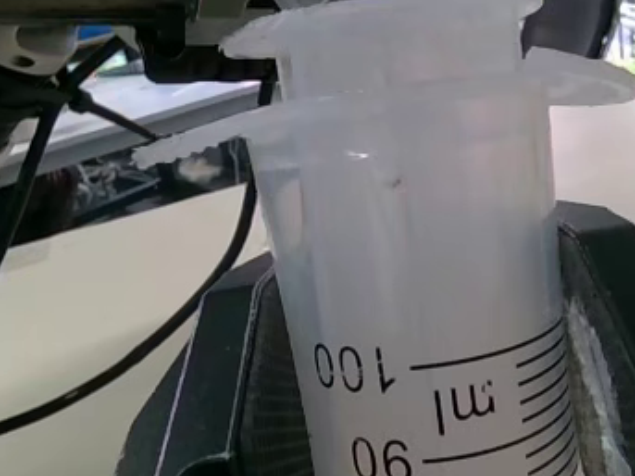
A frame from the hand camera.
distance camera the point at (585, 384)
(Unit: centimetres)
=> That's 7.6 centimetres.
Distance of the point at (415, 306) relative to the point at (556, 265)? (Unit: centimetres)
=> It's about 1.8 centimetres.
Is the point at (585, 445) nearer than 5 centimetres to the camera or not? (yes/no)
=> no
